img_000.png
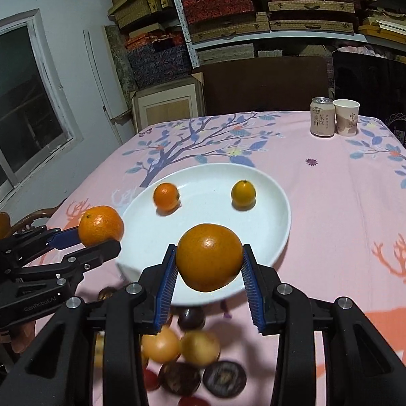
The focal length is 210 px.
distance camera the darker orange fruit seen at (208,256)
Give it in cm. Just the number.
10.2
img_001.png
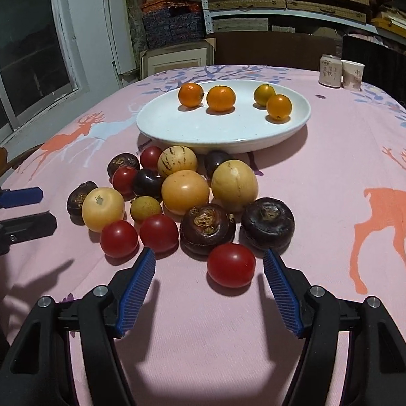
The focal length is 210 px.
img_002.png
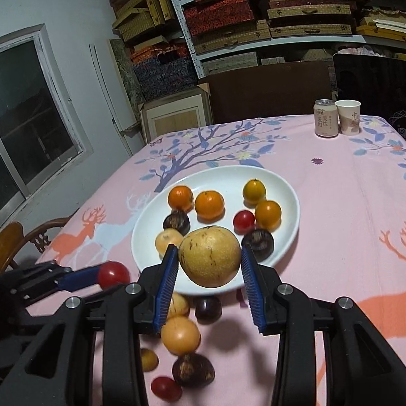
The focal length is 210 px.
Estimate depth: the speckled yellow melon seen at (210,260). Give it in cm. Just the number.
10.7
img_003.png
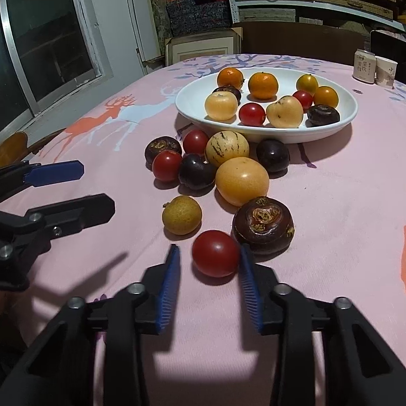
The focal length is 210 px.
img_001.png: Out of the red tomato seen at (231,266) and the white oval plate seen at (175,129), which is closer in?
red tomato
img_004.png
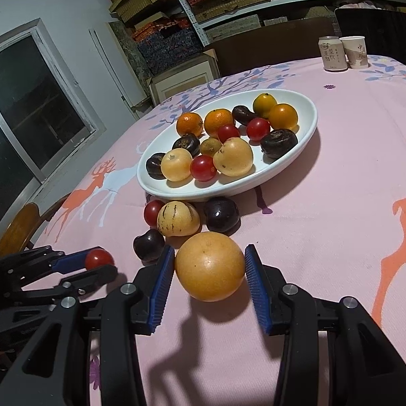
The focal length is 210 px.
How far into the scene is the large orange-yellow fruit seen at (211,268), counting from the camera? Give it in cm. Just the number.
10.8
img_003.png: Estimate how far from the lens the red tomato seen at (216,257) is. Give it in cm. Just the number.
11.2
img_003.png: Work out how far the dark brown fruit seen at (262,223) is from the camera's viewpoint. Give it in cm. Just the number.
12.7
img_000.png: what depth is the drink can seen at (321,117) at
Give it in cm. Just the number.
41.6
